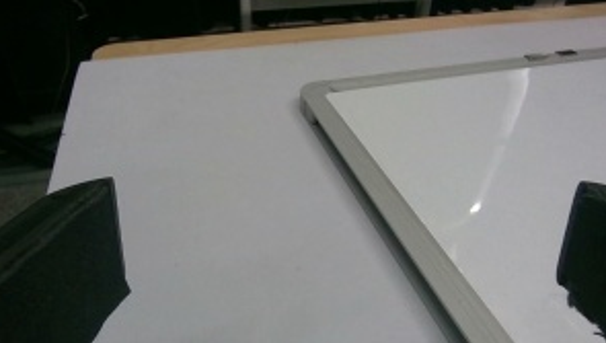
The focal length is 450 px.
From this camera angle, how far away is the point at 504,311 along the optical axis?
0.602ft

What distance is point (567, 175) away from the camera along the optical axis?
25.8cm

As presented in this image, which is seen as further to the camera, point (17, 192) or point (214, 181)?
point (17, 192)

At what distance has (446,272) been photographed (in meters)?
0.20

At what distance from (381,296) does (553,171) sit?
0.459 feet

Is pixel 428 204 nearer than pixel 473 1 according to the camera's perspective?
Yes

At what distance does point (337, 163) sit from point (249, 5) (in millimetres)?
1587

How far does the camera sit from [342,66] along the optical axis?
0.39 meters

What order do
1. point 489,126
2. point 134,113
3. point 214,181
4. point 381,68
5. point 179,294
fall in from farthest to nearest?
point 381,68 → point 134,113 → point 489,126 → point 214,181 → point 179,294

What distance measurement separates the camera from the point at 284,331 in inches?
7.15

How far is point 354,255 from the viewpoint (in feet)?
0.71

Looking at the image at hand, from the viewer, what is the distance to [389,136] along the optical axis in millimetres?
288

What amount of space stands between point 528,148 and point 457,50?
18.0 cm

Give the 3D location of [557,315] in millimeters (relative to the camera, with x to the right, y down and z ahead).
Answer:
(105, 59, 182)

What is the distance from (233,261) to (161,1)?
5.863ft

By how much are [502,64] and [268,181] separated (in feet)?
0.79

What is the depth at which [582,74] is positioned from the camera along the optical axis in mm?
367

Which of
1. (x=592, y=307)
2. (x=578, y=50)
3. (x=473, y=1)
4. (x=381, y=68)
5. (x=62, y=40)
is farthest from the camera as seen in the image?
(x=473, y=1)

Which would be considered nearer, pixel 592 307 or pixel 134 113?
pixel 592 307

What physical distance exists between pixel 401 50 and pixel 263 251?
0.932 ft

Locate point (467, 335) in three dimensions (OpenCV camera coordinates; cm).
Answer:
(6.3, 6.3, 17.1)

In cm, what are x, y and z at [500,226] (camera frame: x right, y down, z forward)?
(9.9, 2.8, 22.3)

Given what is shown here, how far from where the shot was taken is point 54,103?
4.575 feet
